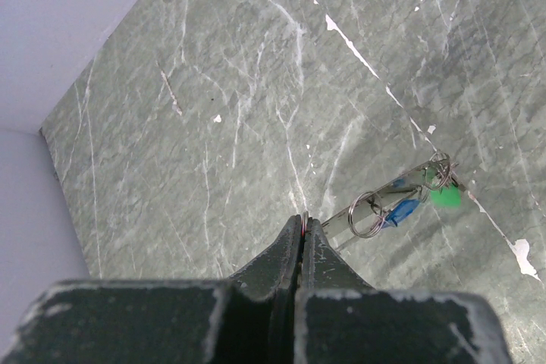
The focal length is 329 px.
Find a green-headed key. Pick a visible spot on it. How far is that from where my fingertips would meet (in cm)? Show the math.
Where the fingertips would meet: at (307, 222), depth ≈ 14.9 cm
Green-headed key: at (445, 195), depth ≈ 29.0 cm
Forward = object depth - fingertip depth = 29.0 - 14.9 = 14.1 cm
Right of the fingertips ≈ 11.7 cm
Down from the fingertips ≈ -0.8 cm
Straight-line distance = √(forward² + right² + down²) = √(14.1² + 11.7² + (-0.8)²) = 18.3 cm
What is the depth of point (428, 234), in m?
0.296
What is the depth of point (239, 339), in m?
0.041
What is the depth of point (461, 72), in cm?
29.5
